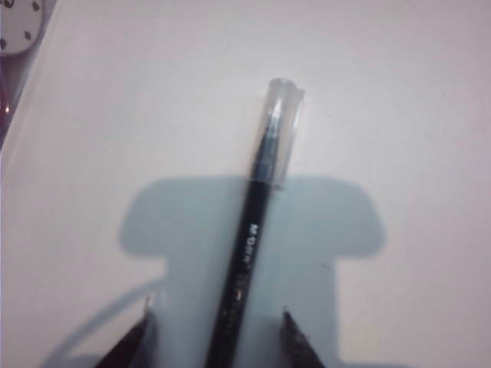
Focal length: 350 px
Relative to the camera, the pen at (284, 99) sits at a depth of 12 cm.
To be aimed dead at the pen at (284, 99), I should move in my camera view up.
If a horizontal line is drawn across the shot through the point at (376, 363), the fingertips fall above it.
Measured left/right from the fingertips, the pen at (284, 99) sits 2 cm to the right.
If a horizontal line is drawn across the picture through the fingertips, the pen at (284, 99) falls above it.
